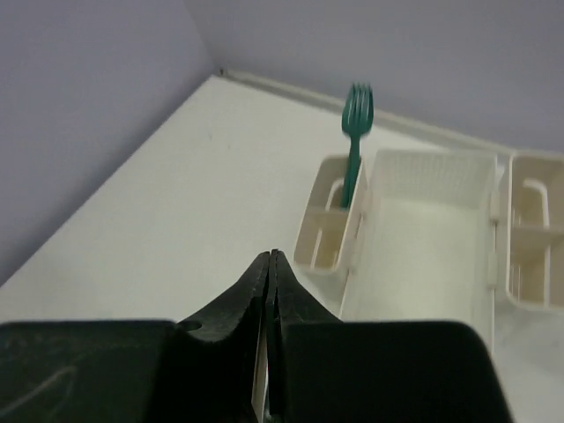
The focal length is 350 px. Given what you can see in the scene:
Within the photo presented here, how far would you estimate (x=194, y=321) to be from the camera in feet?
0.256

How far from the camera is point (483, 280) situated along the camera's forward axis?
32.6 cm

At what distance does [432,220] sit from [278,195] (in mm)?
212

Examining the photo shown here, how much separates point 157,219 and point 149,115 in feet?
0.822

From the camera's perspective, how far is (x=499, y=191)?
33.6 centimetres

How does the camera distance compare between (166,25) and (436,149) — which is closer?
(436,149)

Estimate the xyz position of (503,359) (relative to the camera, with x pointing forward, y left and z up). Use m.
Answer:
(0.332, -0.212, -0.141)

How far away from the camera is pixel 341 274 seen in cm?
29.5

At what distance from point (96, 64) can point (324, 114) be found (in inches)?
15.30

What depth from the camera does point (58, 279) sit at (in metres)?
0.543

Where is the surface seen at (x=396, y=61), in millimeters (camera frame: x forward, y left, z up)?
(469, -152, 207)

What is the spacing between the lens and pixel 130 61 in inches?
24.12

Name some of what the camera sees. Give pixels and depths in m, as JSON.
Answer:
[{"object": "fork", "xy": [356, 132], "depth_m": 0.314}]

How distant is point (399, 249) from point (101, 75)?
1.818 feet

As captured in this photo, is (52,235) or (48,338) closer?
(48,338)

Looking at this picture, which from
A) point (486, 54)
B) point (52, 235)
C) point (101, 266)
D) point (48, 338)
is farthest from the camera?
point (52, 235)

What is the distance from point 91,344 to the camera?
0.033 metres

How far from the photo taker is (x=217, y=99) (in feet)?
2.255
